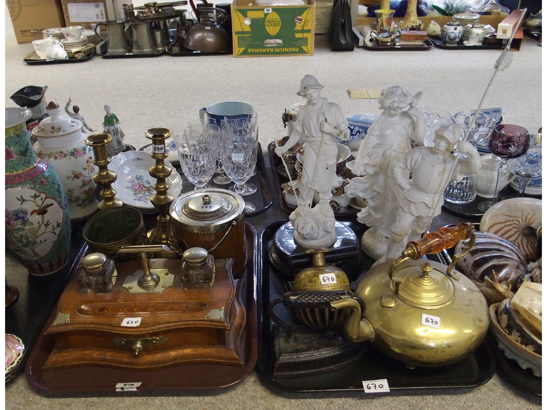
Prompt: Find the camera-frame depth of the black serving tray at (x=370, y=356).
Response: 983 mm

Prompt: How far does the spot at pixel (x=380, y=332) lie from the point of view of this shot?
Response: 931 mm

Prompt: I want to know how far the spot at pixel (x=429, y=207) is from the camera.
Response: 1025 mm

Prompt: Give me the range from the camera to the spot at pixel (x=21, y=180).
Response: 1031 mm

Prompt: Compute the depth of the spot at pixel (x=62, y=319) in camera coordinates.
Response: 938 mm

